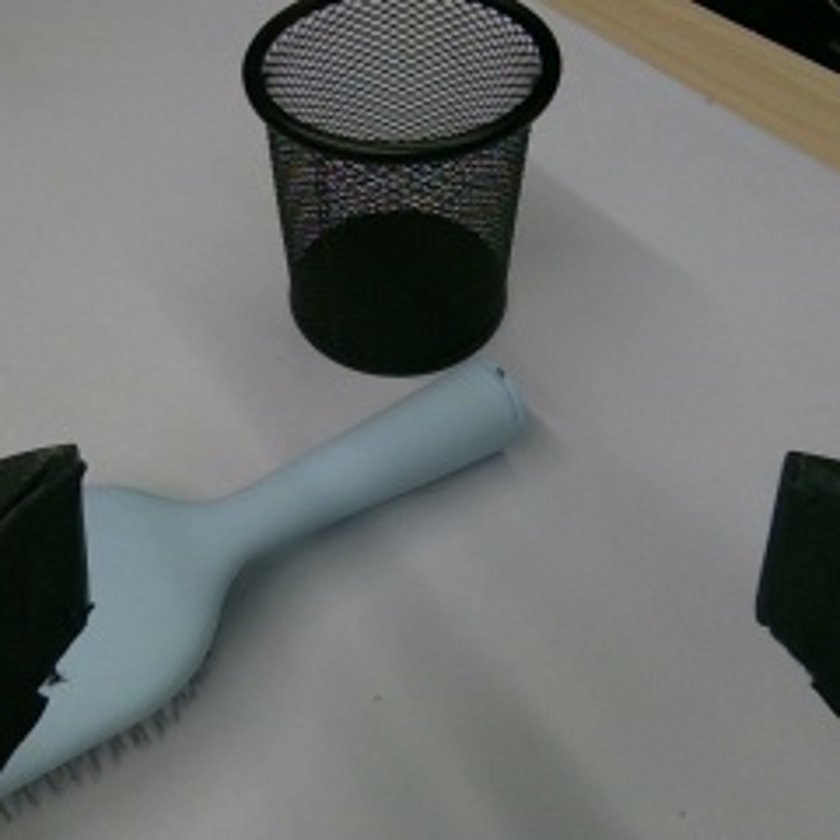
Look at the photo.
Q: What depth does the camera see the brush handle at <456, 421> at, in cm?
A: 23.3 centimeters, roughly.
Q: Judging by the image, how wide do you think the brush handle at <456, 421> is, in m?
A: My estimate is 0.023 meters.
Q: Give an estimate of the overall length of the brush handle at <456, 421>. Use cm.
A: Approximately 9.9 centimeters.
